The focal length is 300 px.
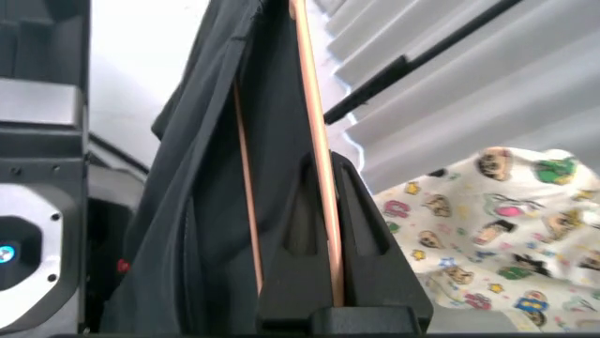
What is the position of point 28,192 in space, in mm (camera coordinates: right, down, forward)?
(-280, 24, 306)

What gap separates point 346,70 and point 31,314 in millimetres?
1650

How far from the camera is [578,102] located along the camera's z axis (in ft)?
2.927

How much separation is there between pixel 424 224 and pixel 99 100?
1028mm

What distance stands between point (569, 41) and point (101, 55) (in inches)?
59.67

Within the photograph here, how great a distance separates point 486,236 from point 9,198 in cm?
62.6

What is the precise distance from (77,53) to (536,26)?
1.274 m

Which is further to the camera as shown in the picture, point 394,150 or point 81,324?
point 394,150

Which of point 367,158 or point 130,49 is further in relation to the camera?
point 367,158

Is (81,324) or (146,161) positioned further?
(146,161)

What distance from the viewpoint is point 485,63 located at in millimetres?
1120

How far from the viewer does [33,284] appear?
0.933 feet

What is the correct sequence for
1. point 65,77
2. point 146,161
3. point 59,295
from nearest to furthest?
point 59,295 → point 65,77 → point 146,161

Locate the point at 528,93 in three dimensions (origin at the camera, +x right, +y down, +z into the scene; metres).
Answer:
(0.770, -0.256, 1.000)

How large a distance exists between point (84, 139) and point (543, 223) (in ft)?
2.034

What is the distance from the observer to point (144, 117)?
41.04 inches

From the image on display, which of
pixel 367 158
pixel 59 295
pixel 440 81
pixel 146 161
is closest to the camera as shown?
pixel 59 295

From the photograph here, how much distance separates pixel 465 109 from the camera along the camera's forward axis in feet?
3.864

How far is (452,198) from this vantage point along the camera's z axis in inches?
19.10

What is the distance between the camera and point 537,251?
0.463 m

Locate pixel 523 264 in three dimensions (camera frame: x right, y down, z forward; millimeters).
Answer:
(374, 158, 496)

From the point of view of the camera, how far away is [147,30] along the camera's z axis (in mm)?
1142

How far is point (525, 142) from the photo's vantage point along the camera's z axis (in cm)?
99.9
